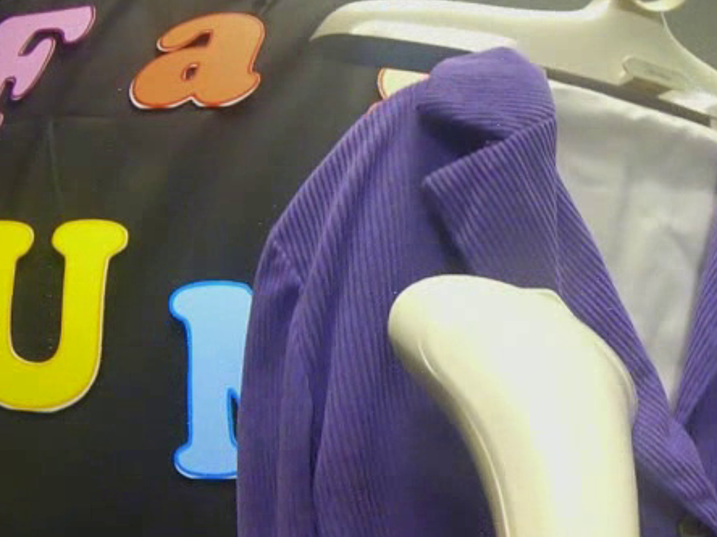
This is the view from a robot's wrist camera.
| estimated depth of the steamer located at <556, 528> (centimeters) | 9 |
| point <239, 28> distance from the steamer located at <556, 528> (centimeters) | 96 |
| measured depth of point <493, 112> (centimeters) | 22 |
